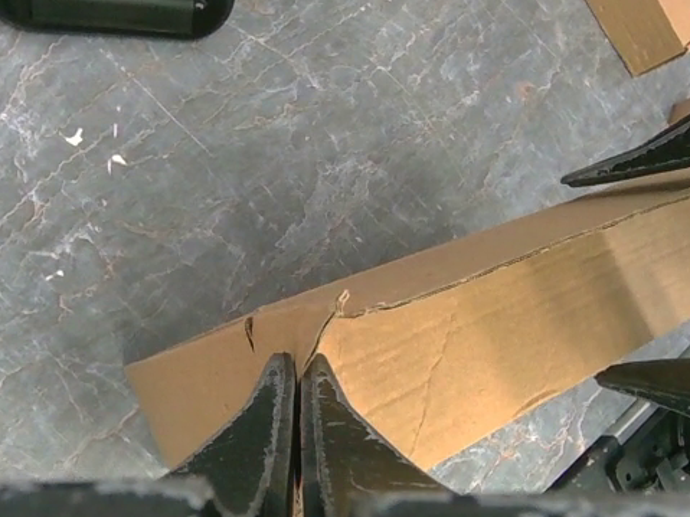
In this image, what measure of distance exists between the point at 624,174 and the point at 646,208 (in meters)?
0.02

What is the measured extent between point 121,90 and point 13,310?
5.45 inches

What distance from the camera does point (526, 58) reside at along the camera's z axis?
1.732 ft

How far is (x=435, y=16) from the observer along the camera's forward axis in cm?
48.7

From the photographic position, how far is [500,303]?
19.4 cm

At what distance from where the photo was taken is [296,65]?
0.42 metres

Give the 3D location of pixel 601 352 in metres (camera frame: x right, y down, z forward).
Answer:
(0.091, 0.034, 0.227)

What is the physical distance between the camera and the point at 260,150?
1.281ft

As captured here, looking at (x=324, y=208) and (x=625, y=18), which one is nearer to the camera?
(x=324, y=208)

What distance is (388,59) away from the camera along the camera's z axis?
1.493ft

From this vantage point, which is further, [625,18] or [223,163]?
[625,18]

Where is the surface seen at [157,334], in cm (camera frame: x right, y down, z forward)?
(-10.4, 4.2, 33.7)

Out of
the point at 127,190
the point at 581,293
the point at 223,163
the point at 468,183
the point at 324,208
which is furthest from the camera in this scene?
the point at 468,183

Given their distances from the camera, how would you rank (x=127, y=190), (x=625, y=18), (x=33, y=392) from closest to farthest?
(x=33, y=392) < (x=127, y=190) < (x=625, y=18)

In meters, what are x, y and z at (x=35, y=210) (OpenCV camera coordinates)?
(-0.163, -0.025, 0.318)

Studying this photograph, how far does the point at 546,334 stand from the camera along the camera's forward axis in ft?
0.69

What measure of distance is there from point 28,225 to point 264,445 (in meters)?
0.28

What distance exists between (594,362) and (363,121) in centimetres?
25.7

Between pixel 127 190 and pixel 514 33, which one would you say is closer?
pixel 127 190

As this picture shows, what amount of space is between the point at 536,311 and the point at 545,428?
292 mm

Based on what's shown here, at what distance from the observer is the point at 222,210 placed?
37.0 cm

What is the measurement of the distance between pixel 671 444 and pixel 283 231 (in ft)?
1.21

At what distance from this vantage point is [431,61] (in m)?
0.47
